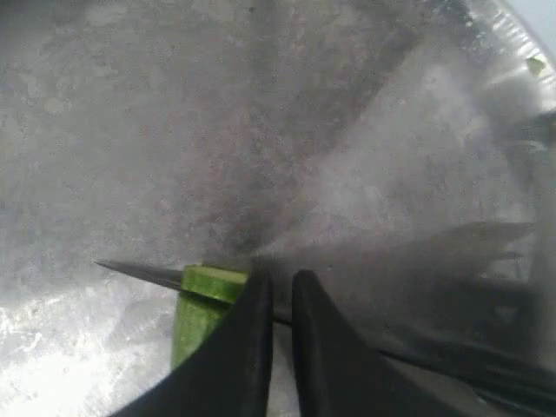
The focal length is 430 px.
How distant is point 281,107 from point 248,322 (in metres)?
0.094

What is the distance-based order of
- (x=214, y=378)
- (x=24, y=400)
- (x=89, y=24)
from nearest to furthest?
(x=214, y=378), (x=24, y=400), (x=89, y=24)

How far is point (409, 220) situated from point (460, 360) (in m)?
0.052

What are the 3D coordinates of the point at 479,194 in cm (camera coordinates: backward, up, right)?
(-16.2, -0.2, 7.6)

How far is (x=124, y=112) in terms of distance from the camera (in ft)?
0.519

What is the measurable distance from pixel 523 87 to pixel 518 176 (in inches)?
1.33

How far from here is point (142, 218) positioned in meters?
0.153

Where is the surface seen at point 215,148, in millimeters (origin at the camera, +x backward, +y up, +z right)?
(-159, 15, -23)

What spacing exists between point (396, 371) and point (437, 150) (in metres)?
0.110

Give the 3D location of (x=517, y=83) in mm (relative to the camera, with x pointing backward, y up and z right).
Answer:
(-163, 40, 91)

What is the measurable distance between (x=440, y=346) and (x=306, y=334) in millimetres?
80

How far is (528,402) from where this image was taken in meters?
0.151

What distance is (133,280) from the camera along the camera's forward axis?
149mm

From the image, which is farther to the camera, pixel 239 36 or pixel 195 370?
pixel 239 36

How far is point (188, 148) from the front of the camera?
0.158 metres

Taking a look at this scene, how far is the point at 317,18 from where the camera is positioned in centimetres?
16.9

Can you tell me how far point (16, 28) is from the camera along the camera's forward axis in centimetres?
15.7

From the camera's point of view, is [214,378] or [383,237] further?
[383,237]

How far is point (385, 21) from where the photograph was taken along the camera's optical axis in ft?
0.555

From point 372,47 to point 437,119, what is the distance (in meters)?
0.038

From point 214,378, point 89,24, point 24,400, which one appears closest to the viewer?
point 214,378

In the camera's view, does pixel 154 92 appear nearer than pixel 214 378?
No

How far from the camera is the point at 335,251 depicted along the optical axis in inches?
6.09
